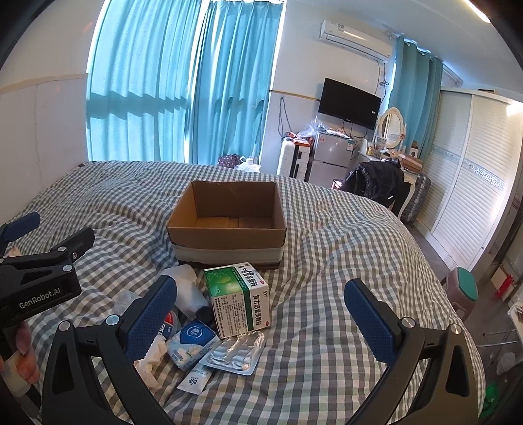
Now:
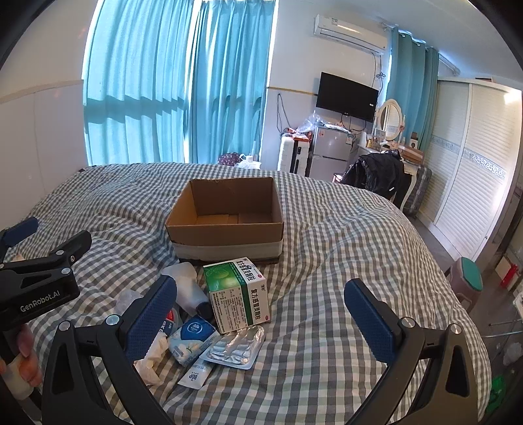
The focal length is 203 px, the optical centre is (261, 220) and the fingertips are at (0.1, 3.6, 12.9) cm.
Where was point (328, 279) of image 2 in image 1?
[328, 286]
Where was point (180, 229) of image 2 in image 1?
[181, 231]
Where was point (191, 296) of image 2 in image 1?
[190, 299]
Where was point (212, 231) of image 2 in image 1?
[214, 234]
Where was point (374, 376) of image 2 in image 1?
[373, 382]
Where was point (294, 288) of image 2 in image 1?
[294, 294]
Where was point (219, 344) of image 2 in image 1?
[219, 349]
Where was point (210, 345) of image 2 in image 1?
[210, 350]
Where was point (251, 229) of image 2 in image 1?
[253, 234]
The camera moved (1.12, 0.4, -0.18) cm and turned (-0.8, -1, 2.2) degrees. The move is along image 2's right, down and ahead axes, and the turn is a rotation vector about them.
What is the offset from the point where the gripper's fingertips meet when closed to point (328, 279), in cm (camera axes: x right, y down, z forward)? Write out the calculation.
Match in image 1: (328, 286)
Lens distortion: small
Without the rotation = (328, 286) rotated by (0.8, 1, -2.2) degrees = (334, 281)
Disparity in x = 334 − 328 = 6 px, too small to triangulate
Depth by eye ≈ 34.2 cm
Right of the camera ≈ 12.2 cm
Down from the camera ≈ 10.8 cm
From the fingertips = (right, down, depth) − fingertips = (12.2, 10.8, 34.2) − (0.1, 3.6, 12.9) = (12.1, 7.2, 21.3) cm
If I closed now, would that point be between the fingertips? no
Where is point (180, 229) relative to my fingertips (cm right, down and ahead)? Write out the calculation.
Match in image 1: (181, 231)
Lens distortion: small
Without the rotation = (181, 231) rotated by (0.8, 1, -2.2) degrees = (186, 231)
Disparity in x = 186 − 180 = 6 px, too small to triangulate
Depth by eye ≈ 34.9 cm
Right of the camera ≈ -14.7 cm
Down from the camera ≈ 1.7 cm
From the fingertips = (right, down, depth) − fingertips = (-14.7, 1.7, 34.9) − (0.1, 3.6, 12.9) = (-14.8, -1.9, 22.0) cm
If I closed now, would that point be between the fingertips? no
